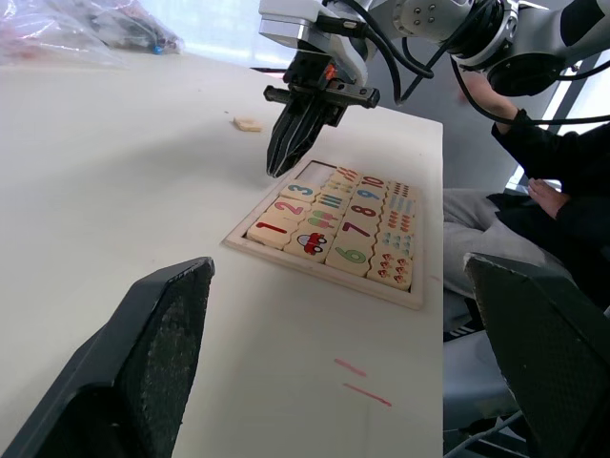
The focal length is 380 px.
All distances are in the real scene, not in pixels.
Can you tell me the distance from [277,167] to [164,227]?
0.117 meters

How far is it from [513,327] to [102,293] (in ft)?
0.612

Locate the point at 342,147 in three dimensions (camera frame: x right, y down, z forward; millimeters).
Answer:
(46, -99, 483)

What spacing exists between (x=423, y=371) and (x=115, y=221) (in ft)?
0.685

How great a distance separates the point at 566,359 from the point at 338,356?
0.134 metres

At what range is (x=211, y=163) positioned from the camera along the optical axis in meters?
0.357

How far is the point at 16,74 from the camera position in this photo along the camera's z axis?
473 mm

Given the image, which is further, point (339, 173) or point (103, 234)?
point (339, 173)

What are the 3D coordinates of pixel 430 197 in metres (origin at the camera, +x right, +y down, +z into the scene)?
(0.129, -0.029, 0.395)

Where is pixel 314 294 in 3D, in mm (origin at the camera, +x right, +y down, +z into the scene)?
(4, 41, 226)

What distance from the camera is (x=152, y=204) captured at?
0.275m

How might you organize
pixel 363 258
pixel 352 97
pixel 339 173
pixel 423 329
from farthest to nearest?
pixel 339 173
pixel 352 97
pixel 363 258
pixel 423 329

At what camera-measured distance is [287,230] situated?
0.890ft

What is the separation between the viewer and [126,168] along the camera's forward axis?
0.315 metres

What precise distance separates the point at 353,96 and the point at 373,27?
6.9cm

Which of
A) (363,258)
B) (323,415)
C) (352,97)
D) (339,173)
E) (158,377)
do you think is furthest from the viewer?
(339,173)

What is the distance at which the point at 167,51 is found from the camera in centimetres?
78.2

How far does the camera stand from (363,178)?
38.8cm

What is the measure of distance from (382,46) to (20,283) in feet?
1.033

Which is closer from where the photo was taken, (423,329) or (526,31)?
(423,329)

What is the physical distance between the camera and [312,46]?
1.008ft

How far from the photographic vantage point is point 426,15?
1.145 ft

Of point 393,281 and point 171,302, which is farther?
point 393,281
